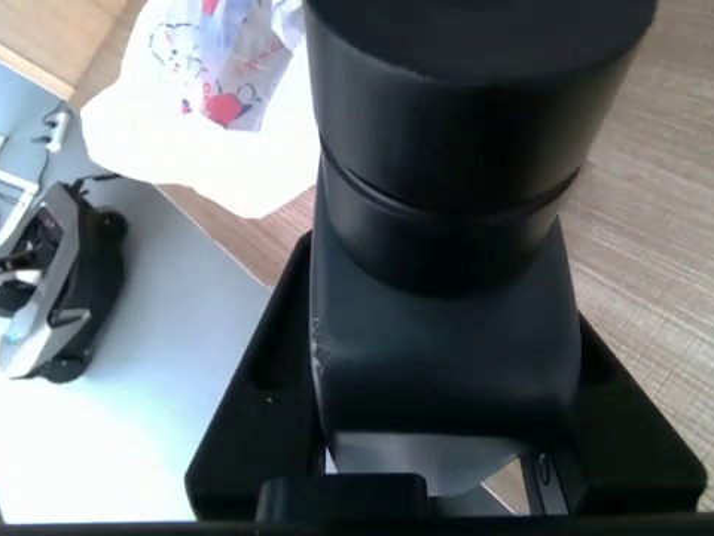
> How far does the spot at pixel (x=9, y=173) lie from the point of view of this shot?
~2.49m.
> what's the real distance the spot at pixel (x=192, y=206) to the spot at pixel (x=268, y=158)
~0.13m.
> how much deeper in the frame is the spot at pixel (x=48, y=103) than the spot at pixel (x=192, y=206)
~2.00m.
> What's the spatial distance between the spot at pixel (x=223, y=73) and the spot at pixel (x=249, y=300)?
~0.90m.
